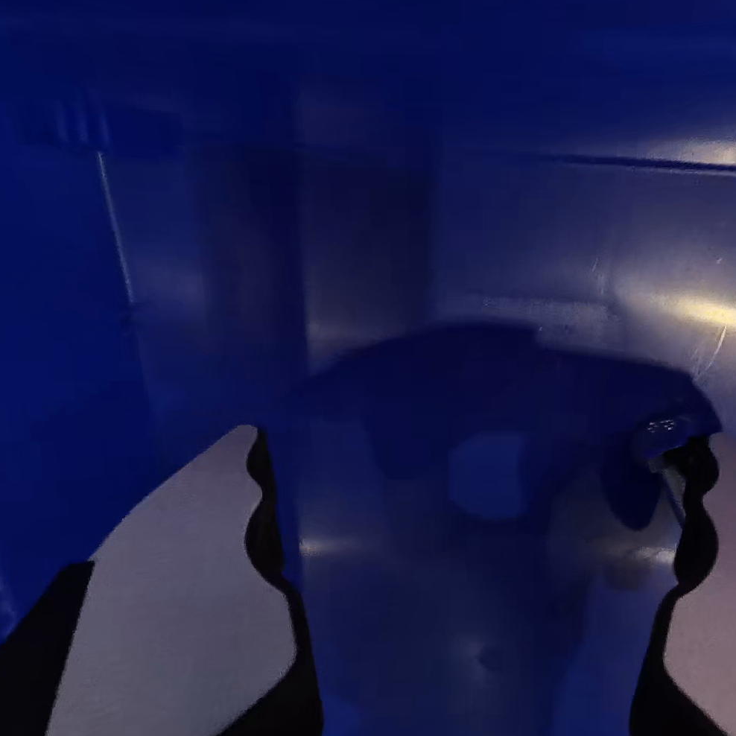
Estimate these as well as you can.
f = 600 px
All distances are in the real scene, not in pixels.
1. How far is it from the spot at pixel (132,438) over to the spot at pixel (512,449)? A rough figure will do.
approximately 9 centimeters
2. As seen in the photo, which lies farther from the camera: the spot at pixel (644,82) or the spot at pixel (333,703)?
the spot at pixel (333,703)
3. Between the spot at pixel (556,246) and the spot at pixel (132,438), what's closest to the camera?
the spot at pixel (556,246)
4. The spot at pixel (401,14) from the spot at pixel (333,703), distance? A rough figure will do.
approximately 19 centimeters
5. Length of the straight line joining the spot at pixel (382,539) and the spot at pixel (556,246)? A rough figure will do.
approximately 9 centimeters
